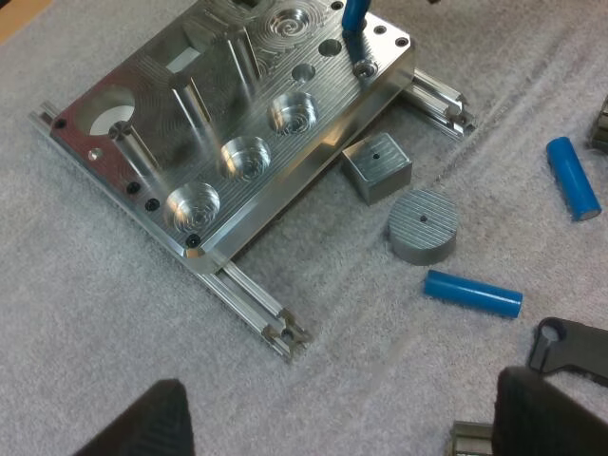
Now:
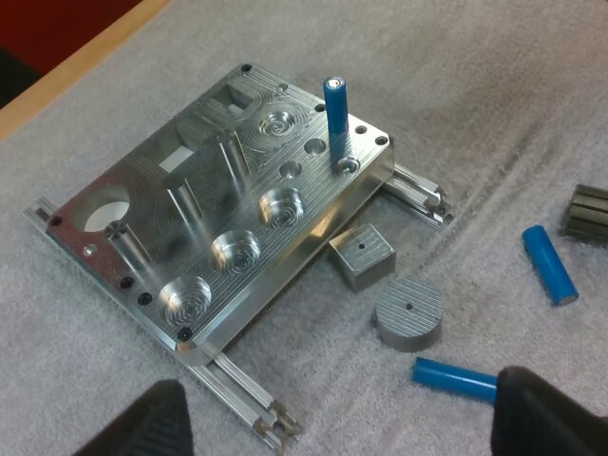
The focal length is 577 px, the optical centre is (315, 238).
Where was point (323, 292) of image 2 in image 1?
[335, 203]
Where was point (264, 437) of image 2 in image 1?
[273, 344]
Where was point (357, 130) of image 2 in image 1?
[376, 30]
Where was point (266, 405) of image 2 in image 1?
[275, 313]
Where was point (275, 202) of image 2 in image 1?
[287, 108]
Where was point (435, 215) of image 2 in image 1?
[455, 125]
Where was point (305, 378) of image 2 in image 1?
[315, 289]
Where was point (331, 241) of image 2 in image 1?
[344, 151]
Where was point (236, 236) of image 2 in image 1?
[245, 142]
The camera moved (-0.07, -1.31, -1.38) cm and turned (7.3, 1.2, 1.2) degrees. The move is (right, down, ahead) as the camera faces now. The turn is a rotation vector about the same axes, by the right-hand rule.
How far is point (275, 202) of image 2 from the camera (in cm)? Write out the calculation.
In image 1: (287, 108)
Lens distortion: small
Without the rotation = (287, 108) rotated by (-7.3, -1.2, -1.2) degrees = (274, 184)
Parallax in y = 184 − 202 = -18 px
Pixels from centre = 184 − 238 = -54 px
Depth = (focal length × move down − pixels from centre × move ahead) / parallax = (577 × (-1.31) − (-54) × (-1.38)) / (-18) = (-755.87 − 74.52) / (-18) = -830.39 / (-18) = 46.1 cm
